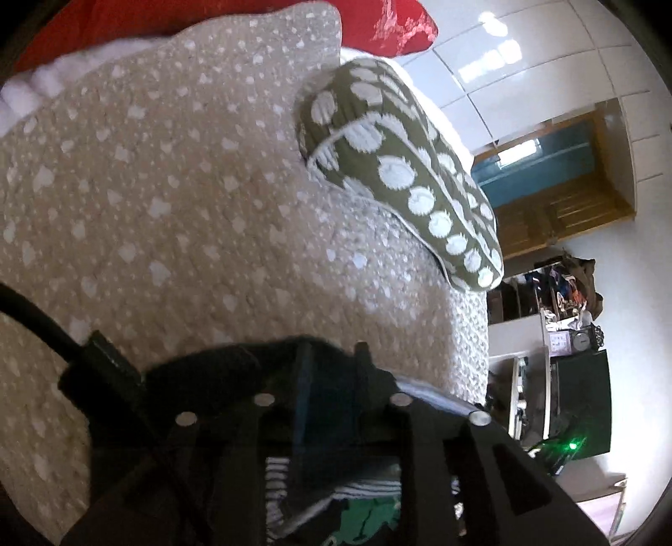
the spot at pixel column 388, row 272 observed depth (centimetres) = 29.1
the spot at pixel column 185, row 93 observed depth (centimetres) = 16.0
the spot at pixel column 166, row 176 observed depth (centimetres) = 14.3
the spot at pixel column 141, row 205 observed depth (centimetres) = 12.6
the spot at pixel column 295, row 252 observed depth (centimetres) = 21.1
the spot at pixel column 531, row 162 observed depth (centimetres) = 213.1
